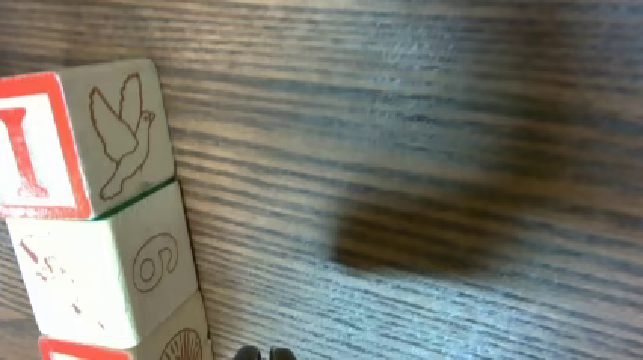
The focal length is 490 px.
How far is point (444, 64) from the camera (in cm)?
9.1
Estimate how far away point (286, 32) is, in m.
0.10
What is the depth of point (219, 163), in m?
0.12
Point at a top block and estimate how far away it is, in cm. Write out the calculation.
Location: (67, 124)
Edge pixels: (58, 71), (79, 219)
Apparent span = sqrt((79 - 58)^2 + (219 - 71)^2) = 149 px
Actual span: about 2.9 cm
Depth = focal length * actual span / apparent span = 490 * 2.9 / 149 = 9.5 cm
